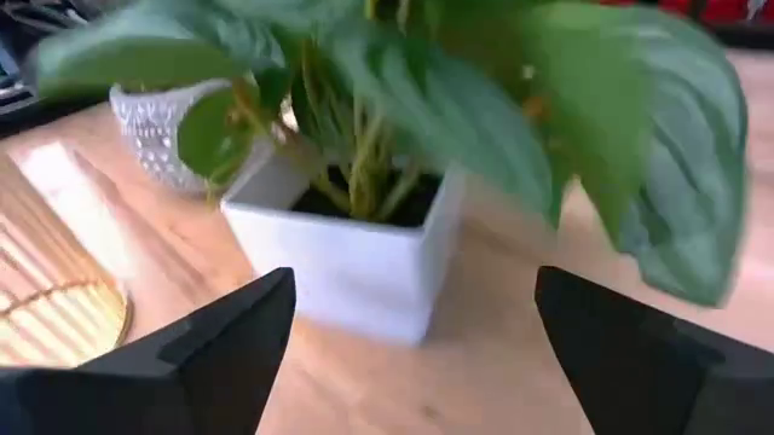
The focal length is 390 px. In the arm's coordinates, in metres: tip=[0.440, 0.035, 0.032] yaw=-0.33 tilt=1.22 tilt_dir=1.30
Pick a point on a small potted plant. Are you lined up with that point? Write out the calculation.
Small potted plant: pixel (388, 94)
Going straight down, the gripper lands at: (438, 376)
Offset right in the image ≈ -0.003 m
Offset up in the image ≈ 0.017 m
Image right, in the arm's axes = (cos(yaw), sin(yaw)) = (cos(-0.33), sin(-0.33)) = (0.946, -0.324)
Image up, in the arm's axes = (-sin(yaw), cos(yaw)) = (0.324, 0.946)
Move = offset right × image right + offset up × image up = -0.003 × (0.946, -0.324) + 0.017 × (0.324, 0.946) = (0.003, 0.017) m
Target = tip + move = (0.440, 0.035) + (0.003, 0.017) = (0.443, 0.052) m
Distance to move = √(0.003² + 0.017²) = 0.017 m
Lined up (within 0.02 m)? 0.017 < 0.02, so yes
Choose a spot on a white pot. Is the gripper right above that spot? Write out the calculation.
White pot: pixel (369, 266)
Going straight down, the gripper lands at: (438, 376)
Offset right in the image ≈ -0.018 m
Offset up in the image ≈ 0.019 m
Image right, in the arm's axes = (cos(yaw), sin(yaw)) = (cos(-0.33), sin(-0.33)) = (0.946, -0.324)
Image up, in the arm's axes = (-sin(yaw), cos(yaw)) = (0.324, 0.946)
Move = offset right × image right + offset up × image up = -0.018 × (0.946, -0.324) + 0.019 × (0.324, 0.946) = (-0.011, 0.024) m
Target = tip + move = (0.440, 0.035) + (-0.011, 0.024) = (0.429, 0.059) m
Distance to move = √((-0.011)² + 0.024²) = 0.026 m
Lined up (within 0.02 m)? 0.026 ≥ 0.02, so no
